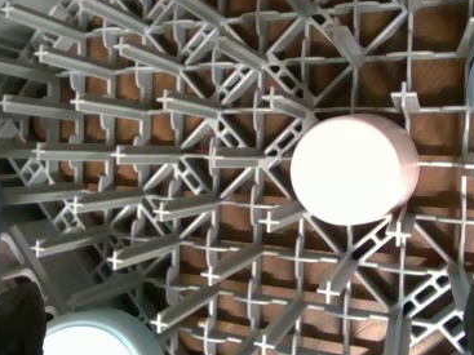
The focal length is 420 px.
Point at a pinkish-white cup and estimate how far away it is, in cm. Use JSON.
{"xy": [355, 167], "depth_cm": 22.0}
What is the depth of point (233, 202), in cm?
34.1
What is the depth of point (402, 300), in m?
0.30
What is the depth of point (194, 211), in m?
0.31
